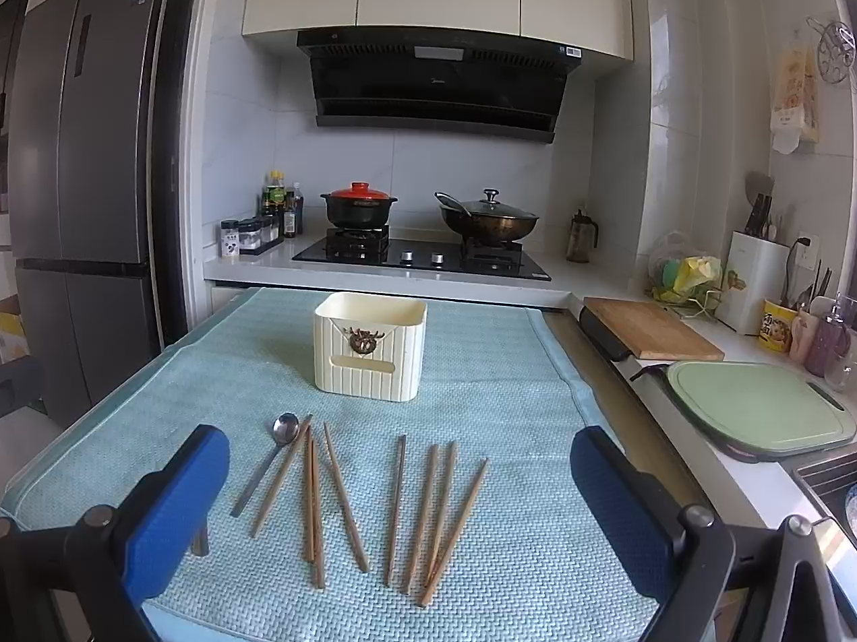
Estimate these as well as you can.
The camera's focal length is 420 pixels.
The cream utensil holder @ 369,338 width?
about 0.161 m

Could you work out the distance between the wooden cutting board @ 649,332 and the fridge @ 84,65?
about 1.759 m

